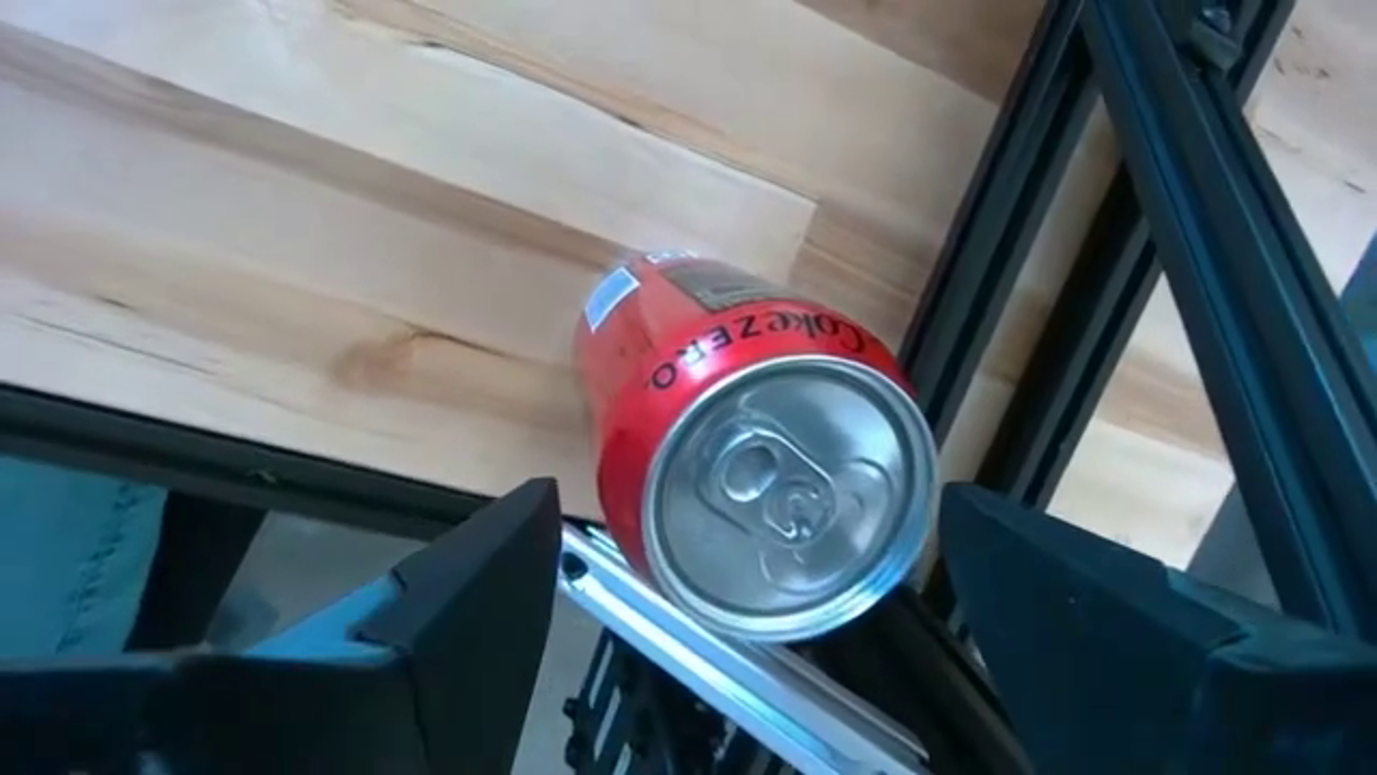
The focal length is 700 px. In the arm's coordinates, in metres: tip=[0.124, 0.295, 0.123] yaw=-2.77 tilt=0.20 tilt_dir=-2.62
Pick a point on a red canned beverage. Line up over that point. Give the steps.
Red canned beverage: at (732, 410)
Spot straight below the gripper: (748, 472)
Offset right in the picture: about -0.003 m
Offset up in the picture: about 0.012 m
Picture right, in the arm's axes = (cos(yaw), sin(yaw)) = (cos(-2.77), sin(-2.77)) = (-0.932, -0.363)
Picture up, in the arm's axes = (-sin(yaw), cos(yaw)) = (0.363, -0.932)
Move = offset right * picture right + offset up * picture up = -0.003 * (-0.932, -0.363) + 0.012 * (0.363, -0.932) = (0.007, -0.010) m
Target = tip + move = (0.124, 0.295) + (0.007, -0.010) = (0.131, 0.285) m
Length of the move = sqrt(0.007^2 + (-0.010)^2) = 0.012 m
Lined up already (within 0.02 m)? 0.012 < 0.02, so yes
